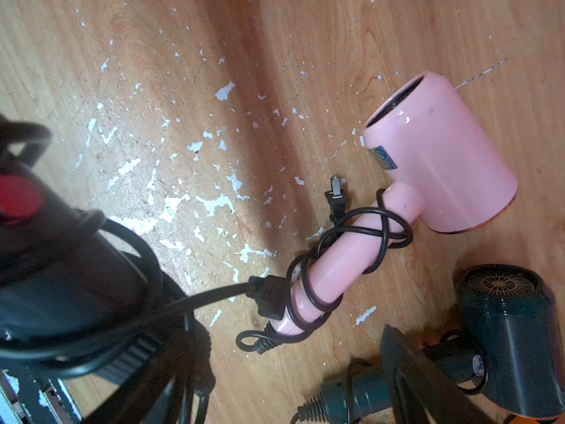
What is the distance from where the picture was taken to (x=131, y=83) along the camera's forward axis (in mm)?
202

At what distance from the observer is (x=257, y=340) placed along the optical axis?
222 millimetres

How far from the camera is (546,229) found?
27.5 centimetres

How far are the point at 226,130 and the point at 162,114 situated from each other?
55 mm

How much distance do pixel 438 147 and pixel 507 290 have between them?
15.5 centimetres

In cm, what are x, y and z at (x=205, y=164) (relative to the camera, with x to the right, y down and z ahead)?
(-7.1, -4.1, 21.8)

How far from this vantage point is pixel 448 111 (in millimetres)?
168

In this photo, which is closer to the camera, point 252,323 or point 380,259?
point 380,259

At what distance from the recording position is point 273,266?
0.24m

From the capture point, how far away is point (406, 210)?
197 millimetres

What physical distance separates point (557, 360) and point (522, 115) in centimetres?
22.8

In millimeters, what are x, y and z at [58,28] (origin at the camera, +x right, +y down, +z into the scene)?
(-181, -138, 191)

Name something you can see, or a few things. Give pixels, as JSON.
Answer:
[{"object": "black cord", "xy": [212, 293]}]

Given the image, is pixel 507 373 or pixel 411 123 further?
pixel 507 373

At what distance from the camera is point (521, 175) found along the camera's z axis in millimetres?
261

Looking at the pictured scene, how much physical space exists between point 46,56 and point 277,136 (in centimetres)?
19.5

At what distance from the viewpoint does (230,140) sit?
21.8 cm

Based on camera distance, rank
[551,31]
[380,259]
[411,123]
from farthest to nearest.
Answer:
1. [551,31]
2. [380,259]
3. [411,123]
